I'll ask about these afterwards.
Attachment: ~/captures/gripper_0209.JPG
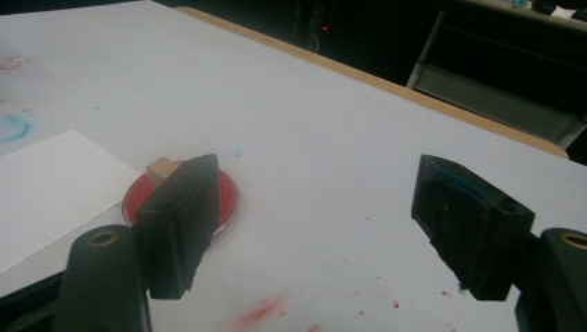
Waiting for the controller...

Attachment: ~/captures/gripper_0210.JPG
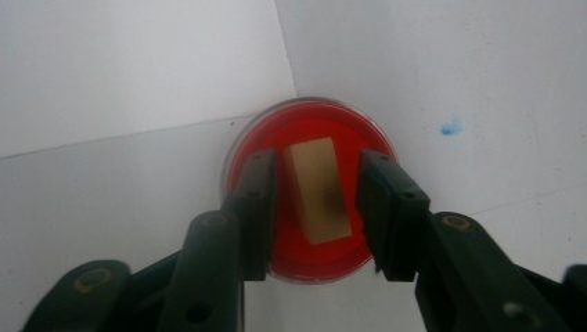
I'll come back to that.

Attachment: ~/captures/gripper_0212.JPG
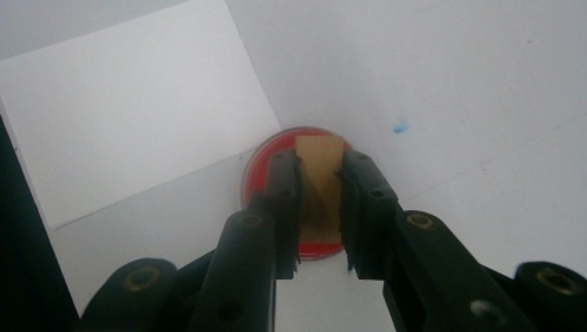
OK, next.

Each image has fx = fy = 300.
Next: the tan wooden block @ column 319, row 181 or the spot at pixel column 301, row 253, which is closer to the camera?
the tan wooden block @ column 319, row 181
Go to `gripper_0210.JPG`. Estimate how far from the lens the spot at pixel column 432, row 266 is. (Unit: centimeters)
about 7.1 centimetres
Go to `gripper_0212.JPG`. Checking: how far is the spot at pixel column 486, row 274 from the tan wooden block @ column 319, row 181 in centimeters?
about 5.5 centimetres
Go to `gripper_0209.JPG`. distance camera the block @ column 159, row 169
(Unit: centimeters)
about 20.1 centimetres
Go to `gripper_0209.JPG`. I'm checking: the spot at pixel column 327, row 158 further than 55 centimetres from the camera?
no
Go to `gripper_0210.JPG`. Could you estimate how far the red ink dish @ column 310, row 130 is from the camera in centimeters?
about 13.0 centimetres
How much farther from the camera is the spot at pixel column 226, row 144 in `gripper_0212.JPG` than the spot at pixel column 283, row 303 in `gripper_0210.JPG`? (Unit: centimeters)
4.8 centimetres
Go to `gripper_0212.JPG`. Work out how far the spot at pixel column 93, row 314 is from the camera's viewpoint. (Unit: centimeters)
about 5.2 centimetres
